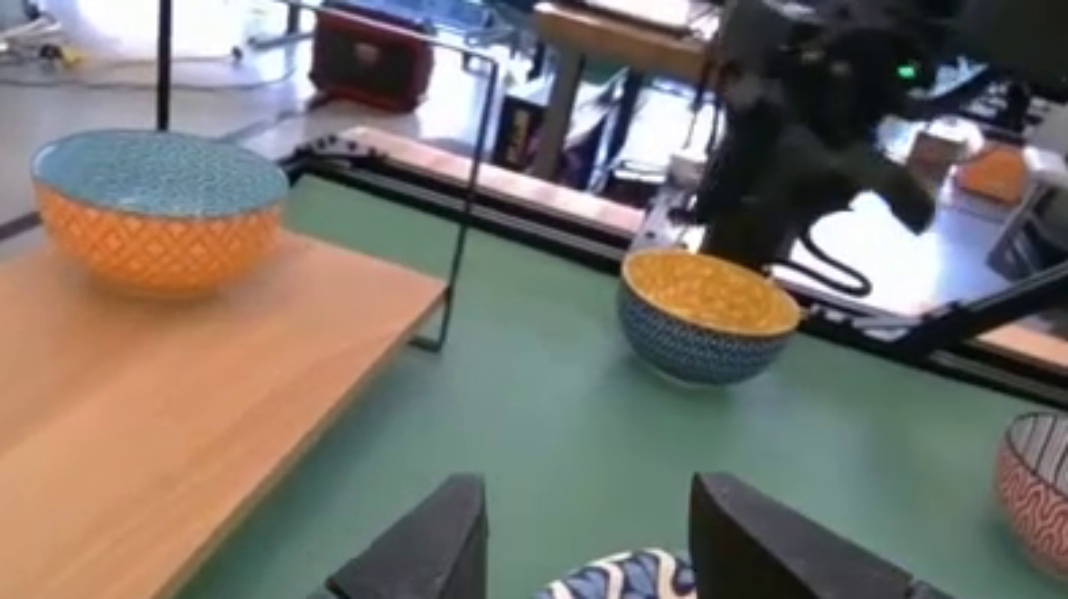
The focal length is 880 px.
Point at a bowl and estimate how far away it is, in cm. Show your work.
Location: (191, 220)
Endpoints: (42, 212), (280, 212)
Apparent size = 280 - 42 = 238 px
Actual size: about 10.9 cm
Depth = focal length * actual size / apparent size = 880 * 10.9 / 238 = 40.3 cm
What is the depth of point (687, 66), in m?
1.91
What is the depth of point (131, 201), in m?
0.45
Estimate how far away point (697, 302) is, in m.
0.64
